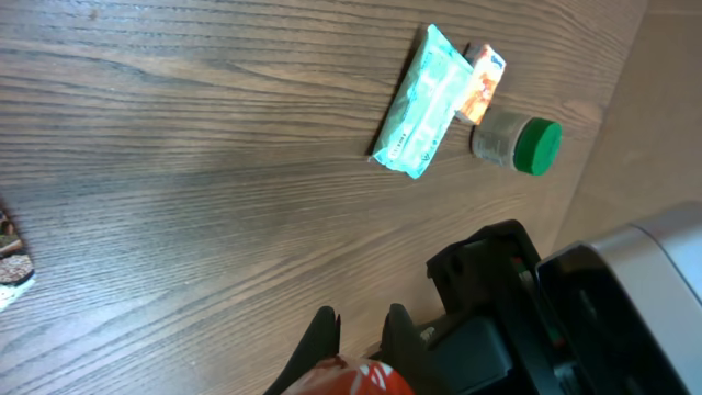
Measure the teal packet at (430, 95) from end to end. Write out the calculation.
True size ≈ 12.6 cm
Endpoints: (396, 170), (453, 48)
Apparent size = √((453 - 396)² + (170 - 48)²) = 135 px
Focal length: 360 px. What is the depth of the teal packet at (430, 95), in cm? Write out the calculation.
Distance from the camera = focal length × true size / apparent size = 360 × 12.6 / 135 = 33.6 cm
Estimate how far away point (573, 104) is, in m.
0.629
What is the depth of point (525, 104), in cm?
51.8
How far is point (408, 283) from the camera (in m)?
0.487
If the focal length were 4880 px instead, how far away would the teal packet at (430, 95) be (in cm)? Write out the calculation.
Distance from the camera = focal length × true size / apparent size = 4880 × 12.6 / 135 = 455.5 cm
